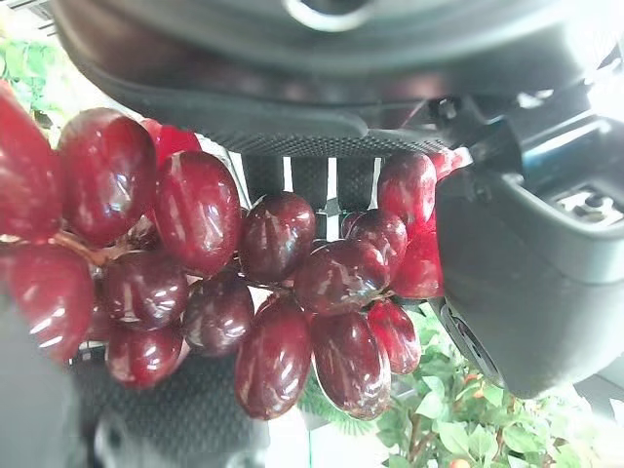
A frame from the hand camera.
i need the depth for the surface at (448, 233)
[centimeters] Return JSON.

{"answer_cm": 7.6}

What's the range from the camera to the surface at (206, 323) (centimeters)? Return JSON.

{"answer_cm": 8.6}

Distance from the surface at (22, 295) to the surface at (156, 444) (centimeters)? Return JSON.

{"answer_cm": 5.7}

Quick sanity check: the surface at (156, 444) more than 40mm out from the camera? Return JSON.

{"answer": true}

